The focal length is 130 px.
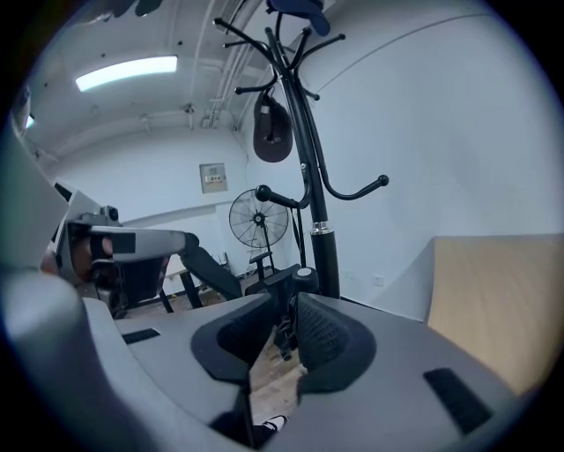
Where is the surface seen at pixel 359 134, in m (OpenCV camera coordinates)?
(0.580, -0.712, 0.823)

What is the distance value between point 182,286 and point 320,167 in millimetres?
2917

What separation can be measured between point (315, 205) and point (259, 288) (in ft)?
3.888

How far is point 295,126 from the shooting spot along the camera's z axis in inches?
9.40

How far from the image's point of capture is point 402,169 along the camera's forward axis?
664mm

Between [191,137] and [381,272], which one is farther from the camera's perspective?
[191,137]

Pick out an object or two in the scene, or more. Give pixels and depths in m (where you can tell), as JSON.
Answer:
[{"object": "coat stand", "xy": [313, 191], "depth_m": 0.245}, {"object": "umbrella", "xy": [303, 282]}]

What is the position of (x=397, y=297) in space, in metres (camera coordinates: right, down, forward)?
(0.913, 0.569, 0.805)

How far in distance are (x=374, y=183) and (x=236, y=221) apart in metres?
1.813

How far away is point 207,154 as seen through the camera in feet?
7.163

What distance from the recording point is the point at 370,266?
0.989 metres

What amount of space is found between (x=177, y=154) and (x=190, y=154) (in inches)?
9.75

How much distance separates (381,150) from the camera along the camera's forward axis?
0.740 metres

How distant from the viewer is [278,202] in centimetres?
18.2

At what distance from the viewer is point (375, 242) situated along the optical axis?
0.922 metres

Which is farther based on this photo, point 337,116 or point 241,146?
point 241,146

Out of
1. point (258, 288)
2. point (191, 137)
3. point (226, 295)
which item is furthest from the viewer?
point (191, 137)

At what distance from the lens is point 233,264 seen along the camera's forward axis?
2453mm
